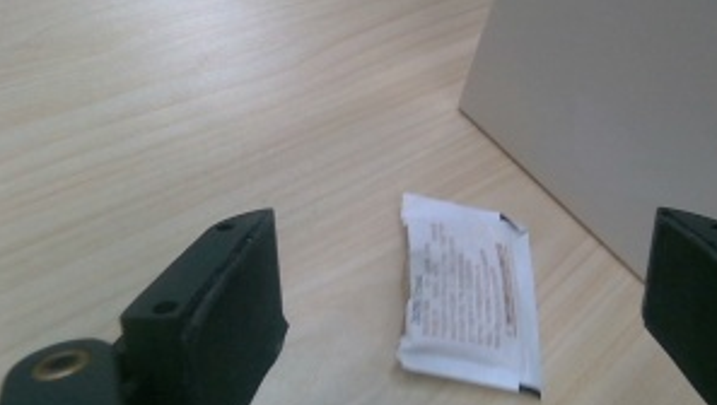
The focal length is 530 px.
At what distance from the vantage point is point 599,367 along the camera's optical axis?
0.165 m

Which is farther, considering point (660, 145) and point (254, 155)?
point (254, 155)

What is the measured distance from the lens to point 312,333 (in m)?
0.163

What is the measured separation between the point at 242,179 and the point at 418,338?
0.086 m

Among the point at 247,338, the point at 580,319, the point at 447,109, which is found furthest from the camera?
the point at 447,109

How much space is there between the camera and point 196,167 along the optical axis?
19.5 cm

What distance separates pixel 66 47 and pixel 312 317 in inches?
6.02

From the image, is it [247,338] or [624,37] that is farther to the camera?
[624,37]

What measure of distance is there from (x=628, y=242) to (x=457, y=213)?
6.3 centimetres

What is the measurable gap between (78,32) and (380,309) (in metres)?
0.171

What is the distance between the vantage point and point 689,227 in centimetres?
8.3

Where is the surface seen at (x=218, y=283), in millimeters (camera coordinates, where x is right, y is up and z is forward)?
(-19, -11, 76)

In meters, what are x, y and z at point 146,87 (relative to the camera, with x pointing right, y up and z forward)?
(-0.083, 0.045, 0.215)

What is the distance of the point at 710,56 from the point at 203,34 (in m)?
0.196

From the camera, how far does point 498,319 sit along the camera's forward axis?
0.545 ft

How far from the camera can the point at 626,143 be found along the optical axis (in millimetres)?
166

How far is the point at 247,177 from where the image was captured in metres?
0.195

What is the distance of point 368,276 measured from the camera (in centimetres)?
17.7

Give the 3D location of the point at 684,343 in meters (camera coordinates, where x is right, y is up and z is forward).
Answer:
(0.055, -0.024, 0.083)

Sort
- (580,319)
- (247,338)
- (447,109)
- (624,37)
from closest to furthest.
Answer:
(247,338)
(624,37)
(580,319)
(447,109)

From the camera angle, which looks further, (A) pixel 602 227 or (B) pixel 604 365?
(A) pixel 602 227

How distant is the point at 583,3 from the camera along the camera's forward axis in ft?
0.525
